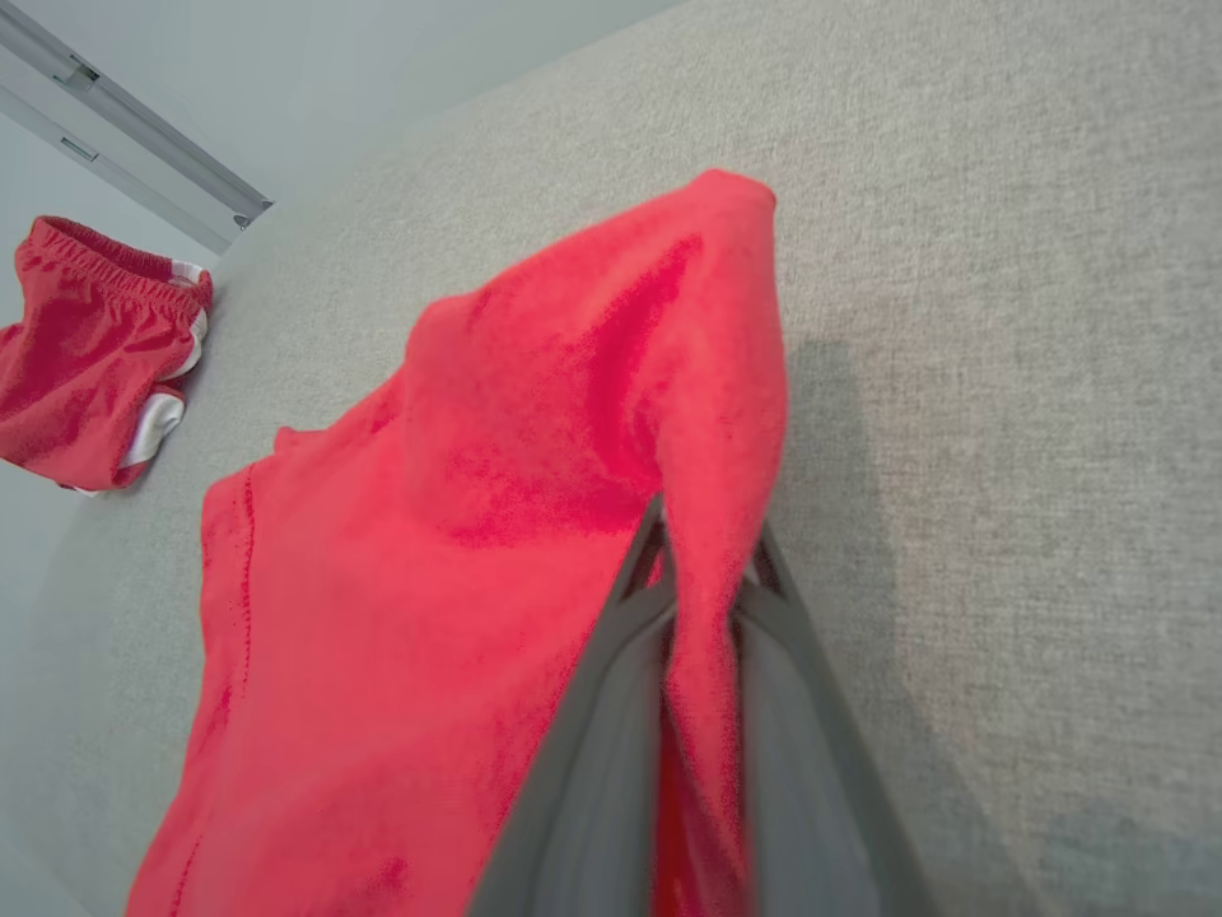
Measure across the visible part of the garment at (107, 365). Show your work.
Actual size ≈ 10.4 cm
Opposite edges: (15, 324), (184, 399)
Size in the image = √((184 − 15)² + (399 − 324)²) = 185 px
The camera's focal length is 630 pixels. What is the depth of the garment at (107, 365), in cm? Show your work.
Distance = focal length × actual size ÷ size in the image = 630 × 10.4 ÷ 185 = 35.4 cm
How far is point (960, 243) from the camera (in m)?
0.159
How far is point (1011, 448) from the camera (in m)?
0.133
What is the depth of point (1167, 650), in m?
0.108
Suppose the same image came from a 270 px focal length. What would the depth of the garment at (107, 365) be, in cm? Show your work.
Distance = focal length × actual size ÷ size in the image = 270 × 10.4 ÷ 185 = 15.2 cm
